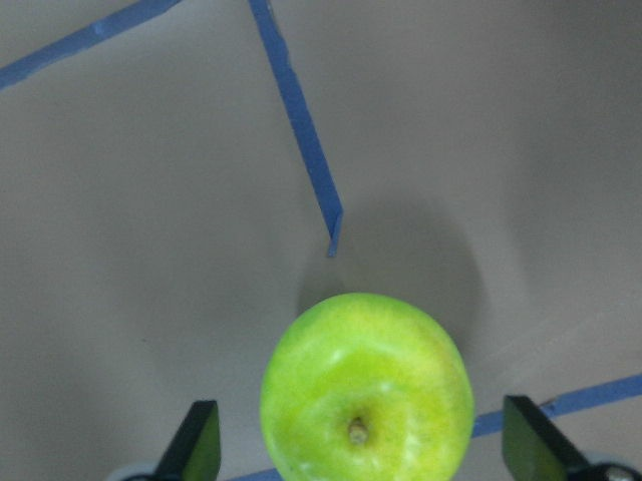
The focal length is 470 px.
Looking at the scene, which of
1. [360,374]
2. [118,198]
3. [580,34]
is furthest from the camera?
[118,198]

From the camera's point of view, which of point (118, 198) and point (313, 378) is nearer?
point (313, 378)

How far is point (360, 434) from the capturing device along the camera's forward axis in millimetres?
161

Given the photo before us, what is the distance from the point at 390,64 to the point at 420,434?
0.493 ft

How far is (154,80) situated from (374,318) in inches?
5.98

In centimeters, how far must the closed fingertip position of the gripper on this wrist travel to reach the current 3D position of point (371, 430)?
1.0

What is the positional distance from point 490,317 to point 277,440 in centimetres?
10.8

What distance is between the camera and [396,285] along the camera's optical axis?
21.7cm

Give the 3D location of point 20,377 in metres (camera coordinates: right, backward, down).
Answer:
(-0.165, -0.254, 0.075)

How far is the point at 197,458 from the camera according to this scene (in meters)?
0.12

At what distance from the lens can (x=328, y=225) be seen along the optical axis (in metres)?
0.22

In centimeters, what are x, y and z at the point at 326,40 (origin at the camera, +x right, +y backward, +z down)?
(0.2, -20.7, -8.9)

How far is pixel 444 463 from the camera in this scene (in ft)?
0.53

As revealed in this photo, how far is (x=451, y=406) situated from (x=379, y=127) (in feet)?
0.39

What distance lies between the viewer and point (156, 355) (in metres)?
0.24

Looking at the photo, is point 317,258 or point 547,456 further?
point 317,258

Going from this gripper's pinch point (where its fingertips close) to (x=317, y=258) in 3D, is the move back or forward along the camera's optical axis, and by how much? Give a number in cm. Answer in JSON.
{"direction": "forward", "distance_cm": 6.0}

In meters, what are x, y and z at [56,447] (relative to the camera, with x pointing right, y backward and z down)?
(-0.147, -0.256, 0.114)

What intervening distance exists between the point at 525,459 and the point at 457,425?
1.39 inches

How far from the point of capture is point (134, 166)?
22.8 cm

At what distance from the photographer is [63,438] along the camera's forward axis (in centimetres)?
25.5

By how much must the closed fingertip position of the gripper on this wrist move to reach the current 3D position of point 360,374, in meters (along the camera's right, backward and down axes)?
(0.001, -0.003, -0.011)

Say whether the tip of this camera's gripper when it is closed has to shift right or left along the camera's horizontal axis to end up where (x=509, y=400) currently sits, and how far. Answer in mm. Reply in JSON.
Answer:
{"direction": "right", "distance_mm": 45}

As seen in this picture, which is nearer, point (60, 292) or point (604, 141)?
point (604, 141)

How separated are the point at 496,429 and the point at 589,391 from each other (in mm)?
45

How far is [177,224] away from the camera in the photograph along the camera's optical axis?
0.23 meters

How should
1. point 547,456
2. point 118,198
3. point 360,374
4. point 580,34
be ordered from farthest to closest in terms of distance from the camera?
point 118,198 → point 580,34 → point 360,374 → point 547,456
